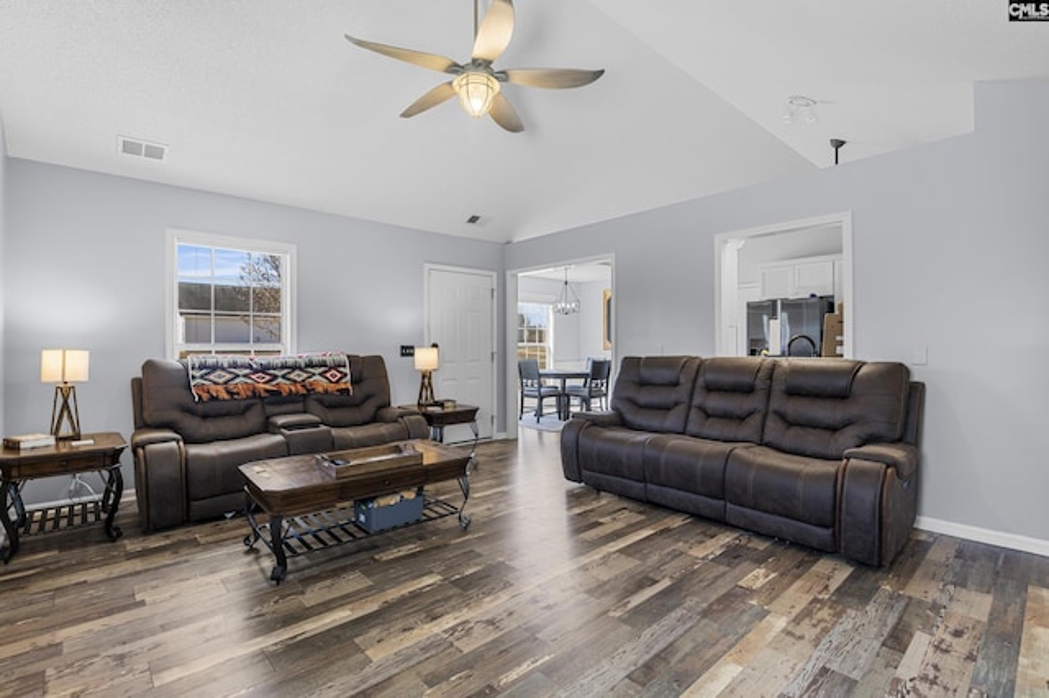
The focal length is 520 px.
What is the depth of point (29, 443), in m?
3.12
